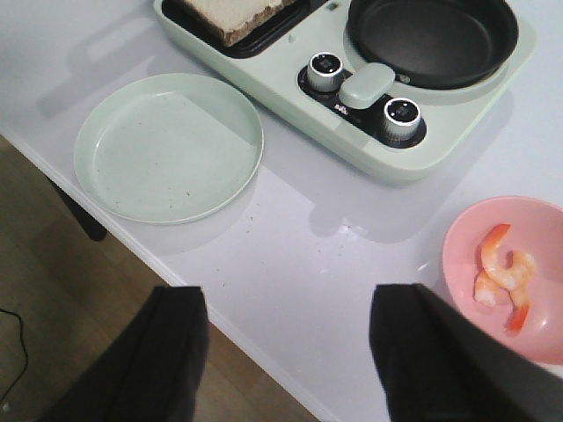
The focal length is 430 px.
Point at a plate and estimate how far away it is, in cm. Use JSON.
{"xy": [170, 146], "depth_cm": 45.2}
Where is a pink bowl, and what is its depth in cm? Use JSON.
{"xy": [547, 294], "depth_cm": 35.9}
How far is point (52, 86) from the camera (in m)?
0.505
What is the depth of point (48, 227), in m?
1.358
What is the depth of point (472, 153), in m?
0.454
